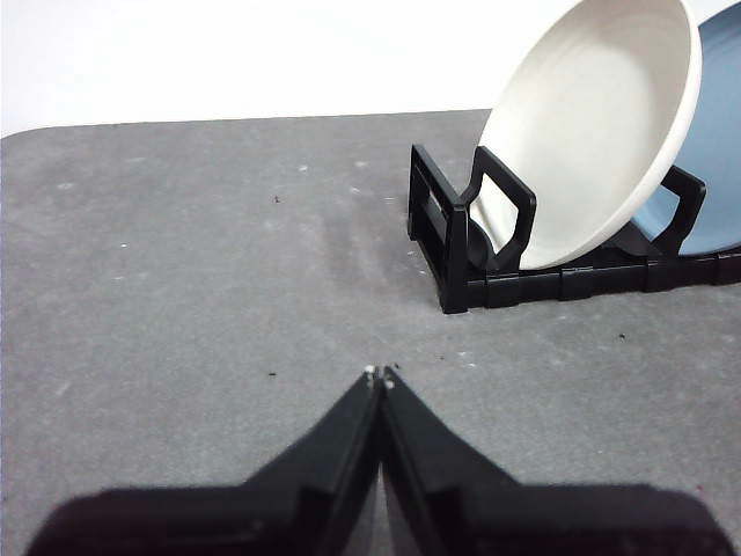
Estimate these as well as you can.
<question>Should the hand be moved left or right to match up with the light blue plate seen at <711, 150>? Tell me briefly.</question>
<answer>Looks like right.</answer>
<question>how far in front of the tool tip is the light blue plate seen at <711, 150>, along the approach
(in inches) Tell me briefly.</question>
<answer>11.4 in forward.</answer>
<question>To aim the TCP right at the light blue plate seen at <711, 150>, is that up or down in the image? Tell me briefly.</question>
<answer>Up, as the camera sees it.</answer>
